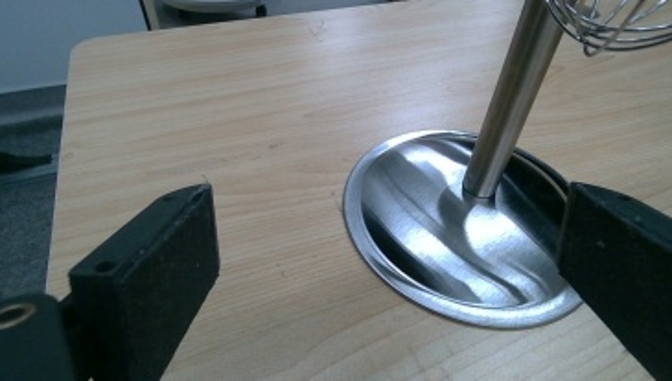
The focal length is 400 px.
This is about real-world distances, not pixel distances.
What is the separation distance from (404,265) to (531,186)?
0.335ft

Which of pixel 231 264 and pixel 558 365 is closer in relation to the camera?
pixel 558 365

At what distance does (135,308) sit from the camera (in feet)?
0.206

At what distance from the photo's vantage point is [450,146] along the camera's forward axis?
0.886ft

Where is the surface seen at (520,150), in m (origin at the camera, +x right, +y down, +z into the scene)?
(0.127, -0.028, 0.272)

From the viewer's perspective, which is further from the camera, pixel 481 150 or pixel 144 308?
pixel 481 150

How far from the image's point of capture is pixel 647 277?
0.224 feet

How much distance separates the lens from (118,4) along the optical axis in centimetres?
113.3

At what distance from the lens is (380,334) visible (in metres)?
0.183

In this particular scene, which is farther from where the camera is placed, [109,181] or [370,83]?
[370,83]

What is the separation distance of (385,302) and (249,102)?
18.9 centimetres

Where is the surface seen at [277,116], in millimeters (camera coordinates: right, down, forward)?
(-44, -55, 295)

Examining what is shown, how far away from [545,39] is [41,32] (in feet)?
4.494

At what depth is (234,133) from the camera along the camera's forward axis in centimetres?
27.9

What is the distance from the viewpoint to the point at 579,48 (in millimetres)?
398

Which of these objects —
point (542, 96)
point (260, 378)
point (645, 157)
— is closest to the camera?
point (260, 378)

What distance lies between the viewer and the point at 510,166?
25.6cm

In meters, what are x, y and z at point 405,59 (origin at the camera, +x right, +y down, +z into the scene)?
(0.065, -0.121, 0.365)

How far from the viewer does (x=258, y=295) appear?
0.194 meters

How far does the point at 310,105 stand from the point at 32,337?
268 millimetres

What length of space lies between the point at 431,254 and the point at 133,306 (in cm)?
16.8

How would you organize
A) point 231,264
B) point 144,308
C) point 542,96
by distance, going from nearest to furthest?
point 144,308, point 231,264, point 542,96

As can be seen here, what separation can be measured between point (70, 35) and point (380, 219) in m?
1.296
